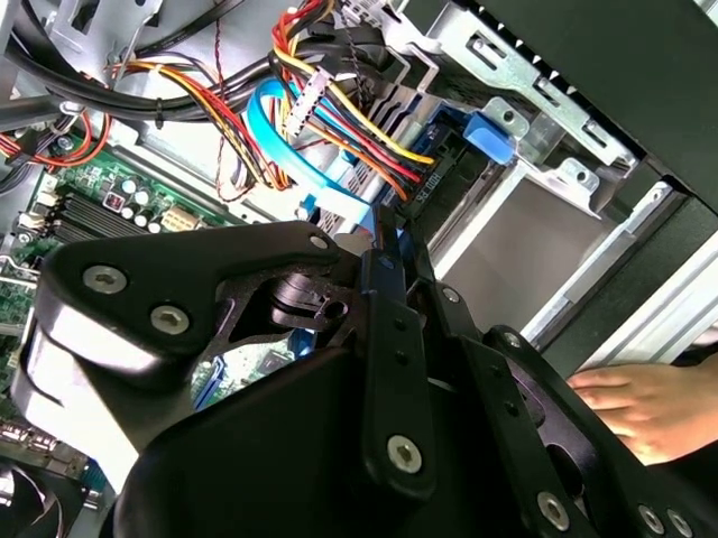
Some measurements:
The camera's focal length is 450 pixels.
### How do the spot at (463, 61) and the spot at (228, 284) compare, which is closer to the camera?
That's the spot at (228, 284).

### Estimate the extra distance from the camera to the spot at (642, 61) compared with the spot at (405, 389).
About 5.1 cm.

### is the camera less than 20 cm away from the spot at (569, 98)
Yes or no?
Yes.

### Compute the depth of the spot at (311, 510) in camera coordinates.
Depth: 6.0 cm.

